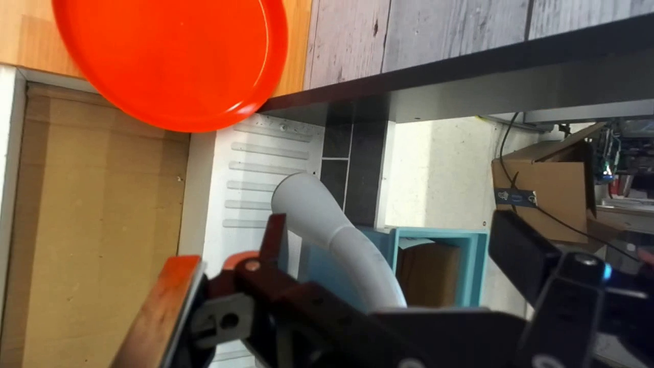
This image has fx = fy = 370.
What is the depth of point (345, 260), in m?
0.217
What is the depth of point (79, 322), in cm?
37.1
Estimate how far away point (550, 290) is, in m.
0.089
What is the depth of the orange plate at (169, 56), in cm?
29.2
